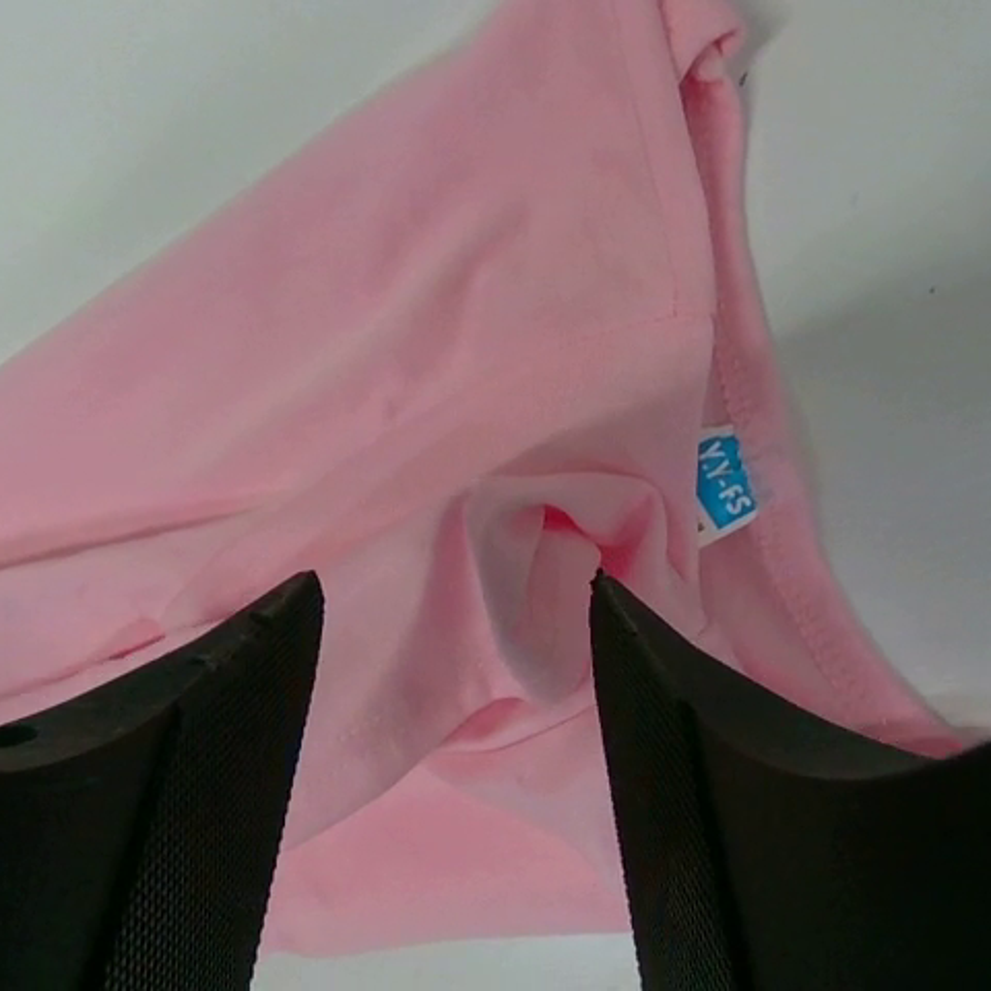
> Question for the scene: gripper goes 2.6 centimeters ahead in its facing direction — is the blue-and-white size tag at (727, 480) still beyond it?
yep
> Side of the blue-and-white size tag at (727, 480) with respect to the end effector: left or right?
In this image, the blue-and-white size tag at (727, 480) sits on the gripper's right.
